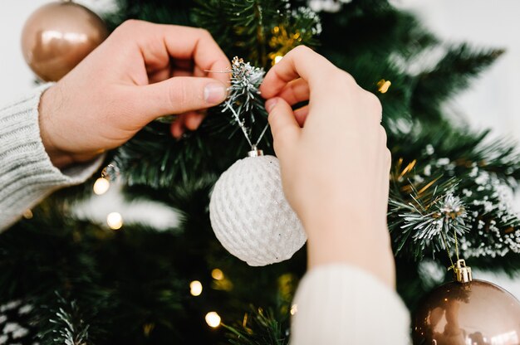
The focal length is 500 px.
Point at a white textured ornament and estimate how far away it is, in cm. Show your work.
Location: (255, 213)
Edge pixels: (237, 161), (273, 263)
Size in the image = sqrt((273 - 237)^2 + (263 - 161)^2) = 108 px
Real size ≈ 7.8 cm
Distance = focal length * real size / size in the image = 500 * 7.8 / 108 = 36.1 cm
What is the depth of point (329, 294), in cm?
29.5
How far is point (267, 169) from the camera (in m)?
0.366
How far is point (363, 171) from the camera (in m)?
0.322
